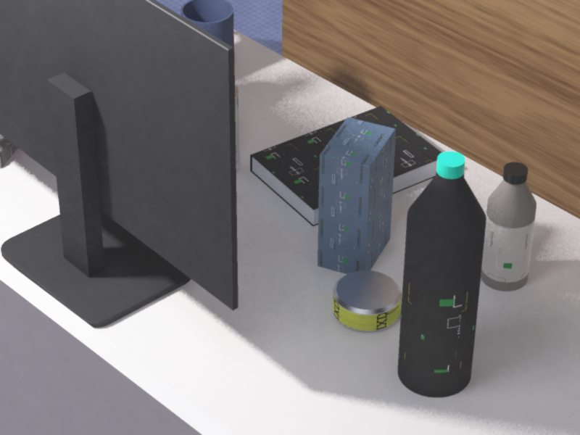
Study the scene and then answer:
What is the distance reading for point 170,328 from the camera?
2036mm

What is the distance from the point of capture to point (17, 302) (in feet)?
5.25

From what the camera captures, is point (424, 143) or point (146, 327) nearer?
point (146, 327)

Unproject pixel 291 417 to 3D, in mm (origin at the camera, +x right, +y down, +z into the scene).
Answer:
(2, 231, 1913)

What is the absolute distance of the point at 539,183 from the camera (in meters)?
2.53

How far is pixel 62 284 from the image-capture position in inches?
82.21

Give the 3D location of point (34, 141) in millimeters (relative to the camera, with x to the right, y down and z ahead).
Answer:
(-328, -97, 2123)

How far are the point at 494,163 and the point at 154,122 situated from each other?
33.81 inches

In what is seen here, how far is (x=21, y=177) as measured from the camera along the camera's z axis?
7.516ft

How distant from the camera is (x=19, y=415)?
1713mm

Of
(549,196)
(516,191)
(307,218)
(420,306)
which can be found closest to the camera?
(420,306)

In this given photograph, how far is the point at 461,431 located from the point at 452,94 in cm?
82.3

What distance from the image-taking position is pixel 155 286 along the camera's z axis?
208.6cm

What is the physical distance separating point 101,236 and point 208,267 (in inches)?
8.86

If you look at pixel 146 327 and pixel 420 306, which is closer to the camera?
pixel 420 306

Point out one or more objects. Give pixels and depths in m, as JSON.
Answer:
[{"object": "monitor", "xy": [122, 151], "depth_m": 1.954}, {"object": "can", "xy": [367, 301], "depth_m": 2.027}]

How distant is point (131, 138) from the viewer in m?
1.93

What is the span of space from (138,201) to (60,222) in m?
0.17
